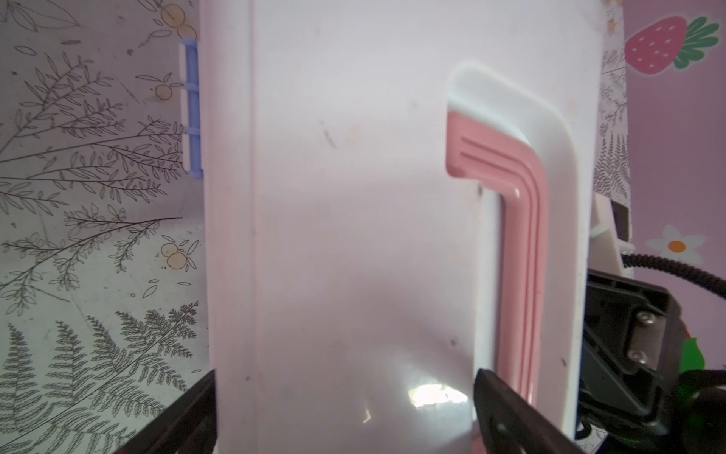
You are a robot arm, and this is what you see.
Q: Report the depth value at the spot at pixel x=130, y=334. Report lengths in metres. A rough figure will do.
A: Approximately 0.15 m.
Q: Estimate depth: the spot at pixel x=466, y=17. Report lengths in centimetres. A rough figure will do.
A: Approximately 7 cm.
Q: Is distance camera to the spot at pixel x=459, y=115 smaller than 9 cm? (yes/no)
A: Yes.
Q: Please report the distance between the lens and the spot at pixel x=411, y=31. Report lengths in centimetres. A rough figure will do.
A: Approximately 6 cm.
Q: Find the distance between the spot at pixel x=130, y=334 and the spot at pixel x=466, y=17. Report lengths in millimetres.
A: Approximately 214 mm.
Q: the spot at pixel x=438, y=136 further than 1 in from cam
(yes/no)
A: Yes.
